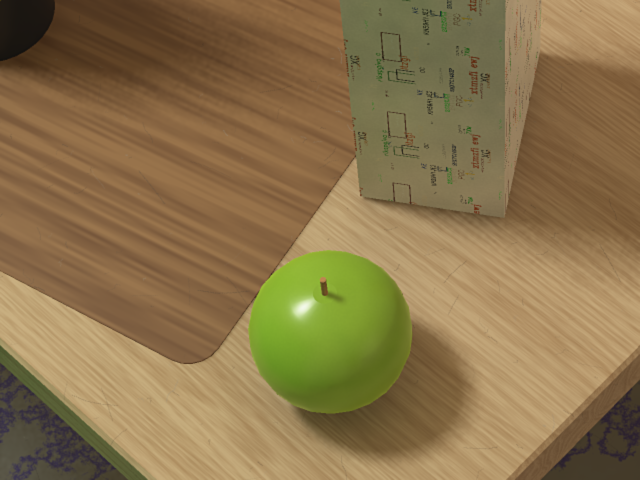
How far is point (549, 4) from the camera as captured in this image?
0.925m

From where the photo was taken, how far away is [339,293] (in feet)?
2.561

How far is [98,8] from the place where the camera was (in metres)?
0.943

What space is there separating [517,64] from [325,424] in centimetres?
16.6

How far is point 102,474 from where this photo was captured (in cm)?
149.6

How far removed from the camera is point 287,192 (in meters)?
0.879

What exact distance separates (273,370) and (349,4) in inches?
5.73

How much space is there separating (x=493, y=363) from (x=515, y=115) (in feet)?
0.343

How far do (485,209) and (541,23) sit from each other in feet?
0.355

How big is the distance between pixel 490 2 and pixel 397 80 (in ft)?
0.222

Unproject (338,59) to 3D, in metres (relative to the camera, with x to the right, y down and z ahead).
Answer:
(0.008, -0.082, 0.916)

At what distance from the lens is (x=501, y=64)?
2.533 ft

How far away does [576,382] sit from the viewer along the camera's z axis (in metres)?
0.820

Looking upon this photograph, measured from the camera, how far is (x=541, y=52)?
35.85 inches

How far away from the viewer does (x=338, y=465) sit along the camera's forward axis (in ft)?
2.651

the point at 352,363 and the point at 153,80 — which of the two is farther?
the point at 153,80

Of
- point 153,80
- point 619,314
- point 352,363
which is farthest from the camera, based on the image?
point 153,80

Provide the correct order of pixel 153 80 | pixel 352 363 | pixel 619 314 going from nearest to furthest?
pixel 352 363, pixel 619 314, pixel 153 80

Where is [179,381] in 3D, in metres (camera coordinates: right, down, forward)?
(-0.058, 0.059, 0.834)

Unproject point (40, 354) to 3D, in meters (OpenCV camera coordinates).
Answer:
(-0.117, 0.048, 0.846)

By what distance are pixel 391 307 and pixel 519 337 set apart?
0.073 metres

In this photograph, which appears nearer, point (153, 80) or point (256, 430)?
point (256, 430)
